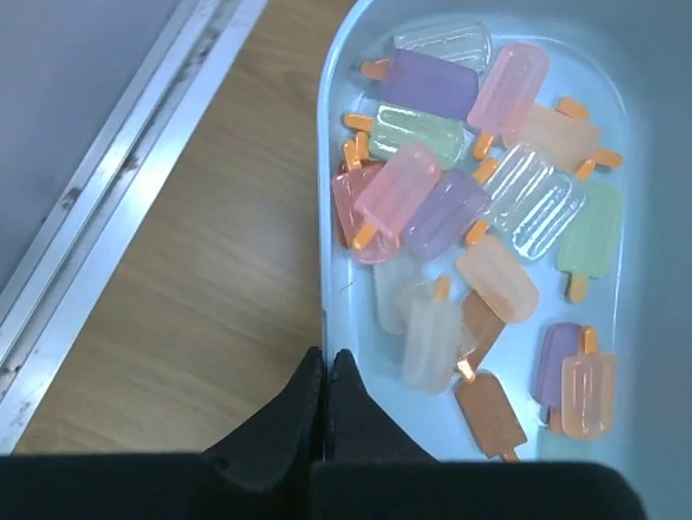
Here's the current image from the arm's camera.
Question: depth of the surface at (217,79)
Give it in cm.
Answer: 28.3 cm

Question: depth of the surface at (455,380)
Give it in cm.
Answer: 17.2 cm

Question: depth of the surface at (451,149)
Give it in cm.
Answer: 16.1 cm

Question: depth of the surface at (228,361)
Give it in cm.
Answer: 26.7 cm

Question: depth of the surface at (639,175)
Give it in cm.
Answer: 15.9 cm

